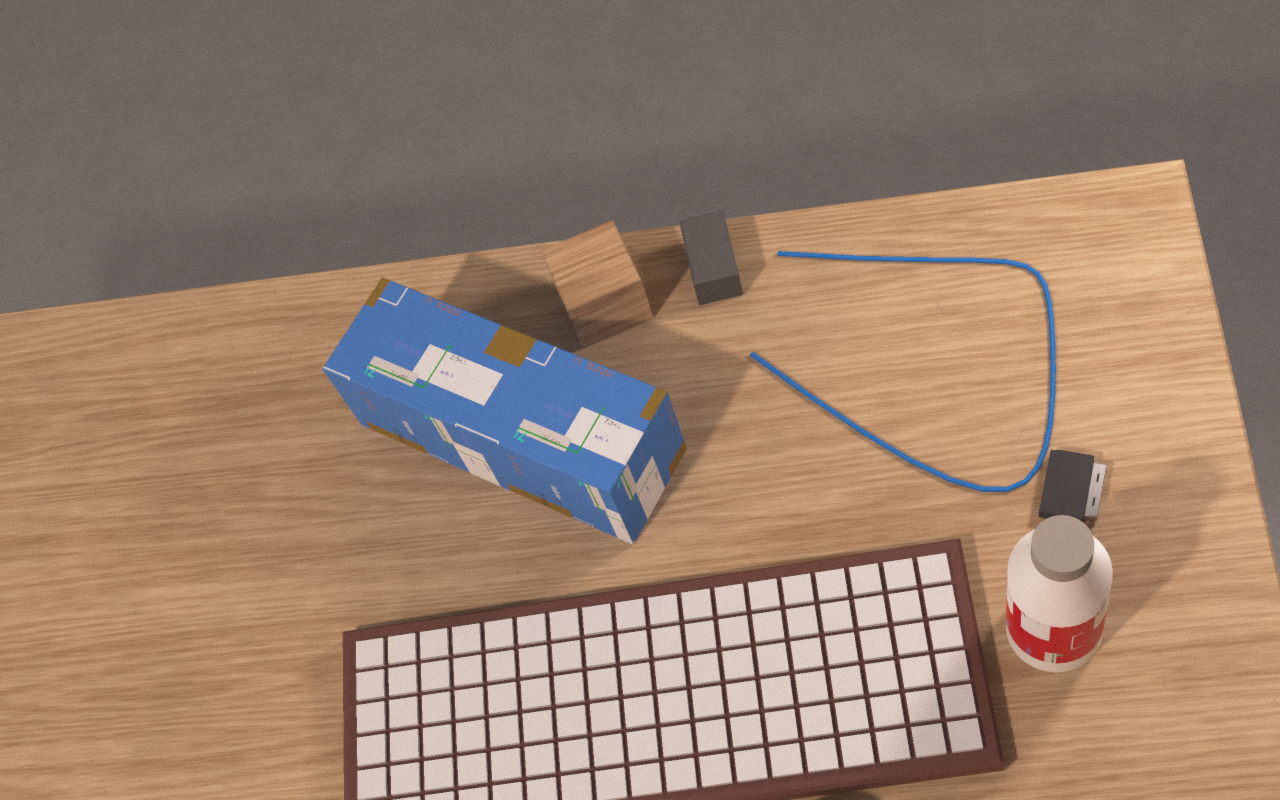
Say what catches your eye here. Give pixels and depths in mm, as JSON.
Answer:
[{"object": "cube", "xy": [598, 283], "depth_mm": 1045}, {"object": "plug", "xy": [1072, 486], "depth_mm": 974}]

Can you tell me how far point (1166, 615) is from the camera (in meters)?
0.940

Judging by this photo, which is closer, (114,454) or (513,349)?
(513,349)

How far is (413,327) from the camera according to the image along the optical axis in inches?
40.16

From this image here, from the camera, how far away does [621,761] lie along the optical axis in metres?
0.938

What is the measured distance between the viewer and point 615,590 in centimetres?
99.0

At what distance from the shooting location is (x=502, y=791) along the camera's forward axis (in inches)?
37.06

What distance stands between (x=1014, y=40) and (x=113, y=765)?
1.422 meters

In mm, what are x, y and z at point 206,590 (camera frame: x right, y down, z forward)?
(-262, 115, 1049)

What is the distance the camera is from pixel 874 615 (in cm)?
95.1

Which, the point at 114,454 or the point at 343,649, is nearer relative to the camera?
the point at 343,649

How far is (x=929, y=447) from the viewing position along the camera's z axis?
1010 millimetres

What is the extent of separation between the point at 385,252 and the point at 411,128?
17.9 cm

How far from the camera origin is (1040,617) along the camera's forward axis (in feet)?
2.857

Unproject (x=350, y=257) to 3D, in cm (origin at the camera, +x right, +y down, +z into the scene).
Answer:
(-34.3, -16.9, 205.9)

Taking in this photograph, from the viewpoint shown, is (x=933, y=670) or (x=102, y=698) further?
(x=102, y=698)

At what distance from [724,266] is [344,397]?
24.4 cm

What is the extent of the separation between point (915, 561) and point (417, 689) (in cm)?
28.9
